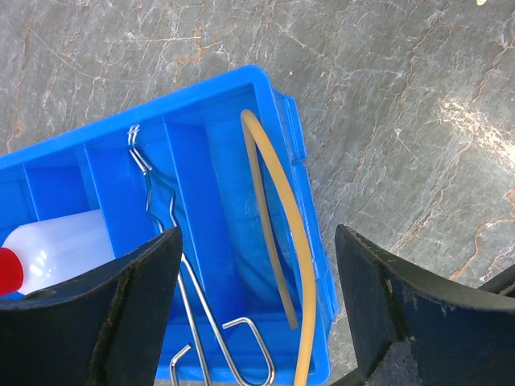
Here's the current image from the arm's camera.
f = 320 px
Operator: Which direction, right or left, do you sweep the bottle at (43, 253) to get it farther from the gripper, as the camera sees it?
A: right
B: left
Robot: B
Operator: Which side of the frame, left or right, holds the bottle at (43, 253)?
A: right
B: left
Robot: B
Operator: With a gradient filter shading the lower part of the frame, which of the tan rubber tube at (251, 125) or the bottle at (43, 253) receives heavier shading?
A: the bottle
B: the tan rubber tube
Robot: A
